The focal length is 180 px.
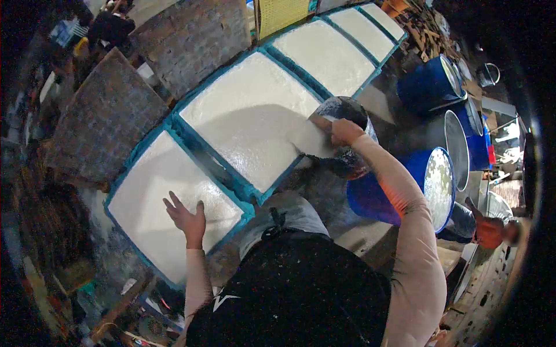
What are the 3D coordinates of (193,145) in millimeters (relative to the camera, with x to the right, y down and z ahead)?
(-284, -108, 643)

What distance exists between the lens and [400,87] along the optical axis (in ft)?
5.49

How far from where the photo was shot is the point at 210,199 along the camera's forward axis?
63.9 cm

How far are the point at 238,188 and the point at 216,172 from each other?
10.2 cm

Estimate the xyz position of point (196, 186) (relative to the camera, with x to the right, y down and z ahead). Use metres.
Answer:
(-0.269, 0.050, 0.639)

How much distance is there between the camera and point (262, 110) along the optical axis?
69.1 centimetres

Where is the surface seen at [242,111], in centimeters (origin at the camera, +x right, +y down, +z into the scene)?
(-10.0, -24.8, 68.3)

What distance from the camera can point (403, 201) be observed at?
296 mm

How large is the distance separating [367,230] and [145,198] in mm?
1757

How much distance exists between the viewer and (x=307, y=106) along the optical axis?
0.71 meters

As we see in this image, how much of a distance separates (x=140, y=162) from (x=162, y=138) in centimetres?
14.2

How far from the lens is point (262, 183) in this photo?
67.3cm

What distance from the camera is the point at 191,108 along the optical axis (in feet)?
2.10

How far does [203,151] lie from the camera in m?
0.65

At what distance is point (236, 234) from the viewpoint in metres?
0.64
